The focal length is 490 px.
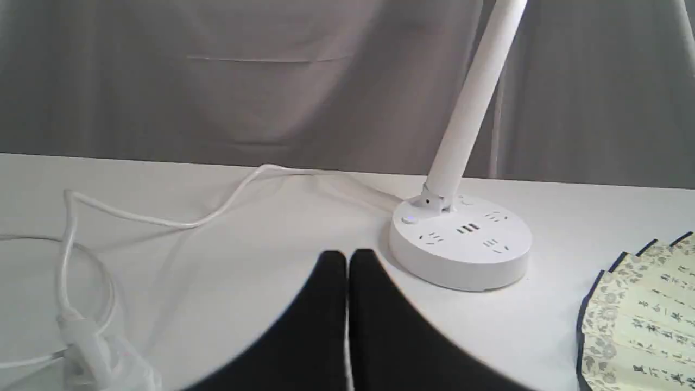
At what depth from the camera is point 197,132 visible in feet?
5.008

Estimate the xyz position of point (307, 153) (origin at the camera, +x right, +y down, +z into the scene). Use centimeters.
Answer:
(-10.7, -4.1, 153.5)

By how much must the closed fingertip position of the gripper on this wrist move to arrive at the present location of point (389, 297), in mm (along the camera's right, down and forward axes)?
(7, -5, -30)

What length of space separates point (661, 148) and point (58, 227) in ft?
4.603

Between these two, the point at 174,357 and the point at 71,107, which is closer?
the point at 174,357

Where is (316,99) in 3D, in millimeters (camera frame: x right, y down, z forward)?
(-77, -203, 1475)

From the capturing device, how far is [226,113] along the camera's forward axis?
150.6 centimetres

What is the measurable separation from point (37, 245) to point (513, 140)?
1.266m

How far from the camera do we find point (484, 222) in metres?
0.527

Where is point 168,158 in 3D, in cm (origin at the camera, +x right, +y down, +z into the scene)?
(-54.9, -2.7, 155.6)

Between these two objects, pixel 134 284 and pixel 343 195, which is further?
pixel 343 195

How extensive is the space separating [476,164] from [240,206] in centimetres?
104.4

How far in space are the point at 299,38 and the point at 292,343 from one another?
4.615 ft

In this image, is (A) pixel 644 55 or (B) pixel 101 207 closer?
(B) pixel 101 207

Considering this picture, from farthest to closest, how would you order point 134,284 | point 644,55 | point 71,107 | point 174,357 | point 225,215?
point 71,107, point 644,55, point 225,215, point 134,284, point 174,357

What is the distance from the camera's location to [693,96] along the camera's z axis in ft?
4.093

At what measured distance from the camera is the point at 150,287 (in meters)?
0.455

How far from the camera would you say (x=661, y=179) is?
1341 millimetres

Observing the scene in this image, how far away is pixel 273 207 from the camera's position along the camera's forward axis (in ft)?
1.985

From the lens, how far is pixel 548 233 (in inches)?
22.69

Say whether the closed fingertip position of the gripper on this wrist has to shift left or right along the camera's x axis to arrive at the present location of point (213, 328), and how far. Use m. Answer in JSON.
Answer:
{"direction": "left", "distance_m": 0.109}

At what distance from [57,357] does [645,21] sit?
1.398m

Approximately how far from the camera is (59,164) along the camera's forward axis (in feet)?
2.286

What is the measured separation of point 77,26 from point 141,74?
21.1 centimetres

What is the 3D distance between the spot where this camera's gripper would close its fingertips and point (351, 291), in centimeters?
2.7

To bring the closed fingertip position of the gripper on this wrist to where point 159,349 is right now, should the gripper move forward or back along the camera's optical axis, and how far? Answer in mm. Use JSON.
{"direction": "forward", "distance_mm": 264}

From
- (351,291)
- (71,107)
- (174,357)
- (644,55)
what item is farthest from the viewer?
(71,107)
